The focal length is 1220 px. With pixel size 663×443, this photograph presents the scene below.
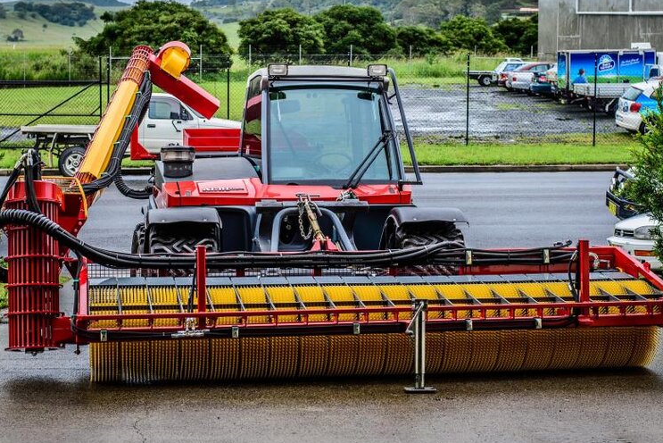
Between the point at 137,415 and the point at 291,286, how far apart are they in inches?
60.2

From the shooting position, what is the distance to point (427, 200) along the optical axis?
854 inches

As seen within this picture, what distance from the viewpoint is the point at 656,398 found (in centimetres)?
856

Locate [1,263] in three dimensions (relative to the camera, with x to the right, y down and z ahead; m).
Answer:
(-3.47, 0.44, 12.85)

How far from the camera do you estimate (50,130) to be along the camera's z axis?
2666cm

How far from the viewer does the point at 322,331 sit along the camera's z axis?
27.1 ft

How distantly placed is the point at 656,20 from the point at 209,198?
1723 inches

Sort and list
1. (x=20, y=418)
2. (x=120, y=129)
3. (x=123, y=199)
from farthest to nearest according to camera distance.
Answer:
(x=123, y=199) → (x=120, y=129) → (x=20, y=418)

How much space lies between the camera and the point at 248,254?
28.1 feet

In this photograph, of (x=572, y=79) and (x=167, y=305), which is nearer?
(x=167, y=305)

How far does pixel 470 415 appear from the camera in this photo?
8079 millimetres

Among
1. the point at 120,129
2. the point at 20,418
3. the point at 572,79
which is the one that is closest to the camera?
the point at 20,418

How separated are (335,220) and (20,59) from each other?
57895 mm

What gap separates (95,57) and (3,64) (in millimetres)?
6532

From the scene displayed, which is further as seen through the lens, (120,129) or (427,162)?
(427,162)

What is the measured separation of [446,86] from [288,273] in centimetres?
4432

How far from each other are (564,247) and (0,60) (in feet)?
183

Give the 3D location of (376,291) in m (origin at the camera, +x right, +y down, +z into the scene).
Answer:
(0.32, 0.51, 8.83)

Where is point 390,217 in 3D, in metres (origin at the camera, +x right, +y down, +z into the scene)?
(0.50, -0.03, 10.46)

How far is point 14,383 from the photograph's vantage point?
891cm

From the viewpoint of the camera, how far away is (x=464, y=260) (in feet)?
28.7

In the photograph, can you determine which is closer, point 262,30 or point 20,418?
point 20,418

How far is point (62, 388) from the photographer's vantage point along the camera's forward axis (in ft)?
28.7
